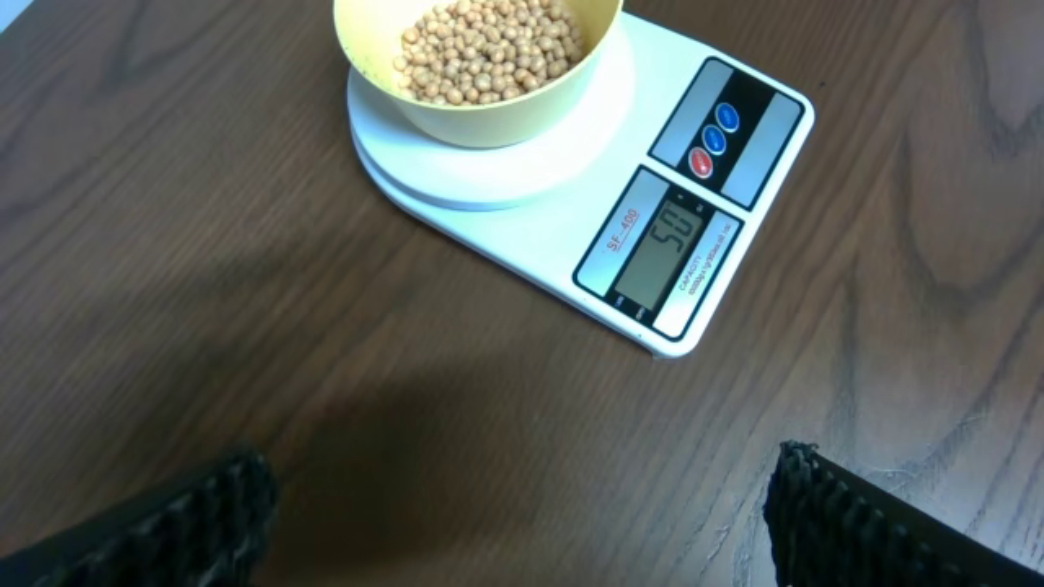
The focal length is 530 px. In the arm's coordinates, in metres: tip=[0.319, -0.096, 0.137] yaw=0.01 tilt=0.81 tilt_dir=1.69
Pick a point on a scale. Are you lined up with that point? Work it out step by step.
Scale: at (614, 206)
Going straight down, the gripper lands at: (559, 486)
Error right in the image: about 0.028 m
Error up in the image: about 0.123 m
Image right, in the arm's axes = (cos(yaw), sin(yaw)) = (cos(0.01), sin(0.01)) = (1.000, 0.010)
Image up, in the arm's axes = (-sin(yaw), cos(yaw)) = (-0.010, 1.000)
Move = error right * image right + error up * image up = 0.028 * (1.000, 0.010) + 0.123 * (-0.010, 1.000) = (0.027, 0.123) m
New position = tip + move = (0.319, -0.096) + (0.027, 0.123) = (0.346, 0.027) m
Distance to move = sqrt(0.027^2 + 0.123^2) = 0.126 m
Lined up (within 0.02 m)? 0.126 >= 0.02, so no
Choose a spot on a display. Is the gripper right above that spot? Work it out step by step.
Display: at (676, 227)
Going straight down, the gripper lands at: (559, 486)
Error right in the image: about 0.056 m
Error up in the image: about 0.112 m
Image right, in the arm's axes = (cos(yaw), sin(yaw)) = (cos(0.01), sin(0.01)) = (1.000, 0.010)
Image up, in the arm's axes = (-sin(yaw), cos(yaw)) = (-0.010, 1.000)
Move = error right * image right + error up * image up = 0.056 * (1.000, 0.010) + 0.112 * (-0.010, 1.000) = (0.055, 0.113) m
New position = tip + move = (0.319, -0.096) + (0.055, 0.113) = (0.374, 0.017) m
Distance to move = sqrt(0.055^2 + 0.113^2) = 0.126 m
Lined up (within 0.02 m)? 0.126 >= 0.02, so no
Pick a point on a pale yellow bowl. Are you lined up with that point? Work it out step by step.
Pale yellow bowl: at (495, 124)
Going straight down, the gripper lands at: (559, 486)
Error right in the image: about -0.021 m
Error up in the image: about 0.137 m
Image right, in the arm's axes = (cos(yaw), sin(yaw)) = (cos(0.01), sin(0.01)) = (1.000, 0.010)
Image up, in the arm's axes = (-sin(yaw), cos(yaw)) = (-0.010, 1.000)
Move = error right * image right + error up * image up = -0.021 * (1.000, 0.010) + 0.137 * (-0.010, 1.000) = (-0.022, 0.137) m
New position = tip + move = (0.319, -0.096) + (-0.022, 0.137) = (0.297, 0.041) m
Distance to move = sqrt((-0.022)^2 + 0.137^2) = 0.139 m
Lined up (within 0.02 m)? 0.139 >= 0.02, so no
